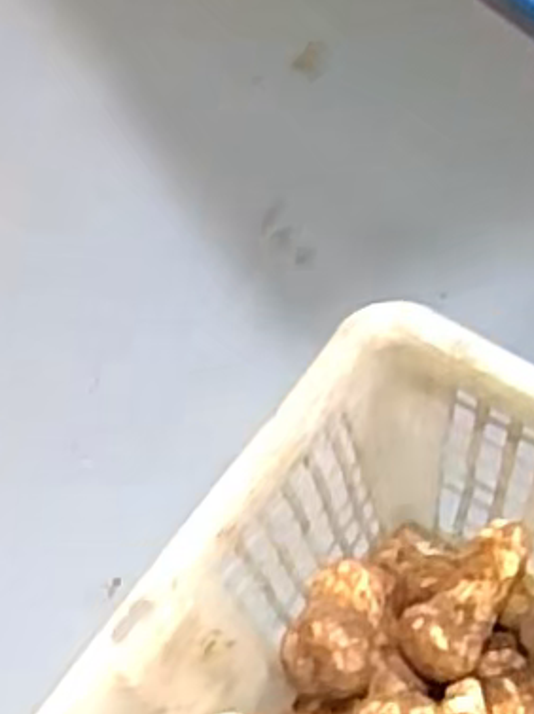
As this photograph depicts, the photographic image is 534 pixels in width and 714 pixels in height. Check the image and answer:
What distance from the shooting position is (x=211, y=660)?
43.6 cm

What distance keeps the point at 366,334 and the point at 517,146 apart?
2.657 ft

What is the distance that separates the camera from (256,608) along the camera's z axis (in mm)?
473

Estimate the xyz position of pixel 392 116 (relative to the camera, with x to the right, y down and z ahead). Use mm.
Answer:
(129, -246, 1239)

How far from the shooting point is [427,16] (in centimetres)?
124.9

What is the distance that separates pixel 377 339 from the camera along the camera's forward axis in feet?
1.449

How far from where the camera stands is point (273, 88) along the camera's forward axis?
129.4 cm

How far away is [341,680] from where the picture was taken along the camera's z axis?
466 millimetres

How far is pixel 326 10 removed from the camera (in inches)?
52.14

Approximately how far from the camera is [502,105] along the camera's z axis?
1202 mm

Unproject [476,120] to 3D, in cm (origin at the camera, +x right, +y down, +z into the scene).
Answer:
(21.0, -23.6, 121.2)

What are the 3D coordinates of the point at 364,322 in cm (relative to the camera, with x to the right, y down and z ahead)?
(3.6, -1.2, 44.0)

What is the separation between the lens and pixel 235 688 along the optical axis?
0.471 m

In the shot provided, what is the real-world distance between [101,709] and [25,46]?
117.1cm

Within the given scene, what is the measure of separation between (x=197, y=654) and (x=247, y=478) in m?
0.069
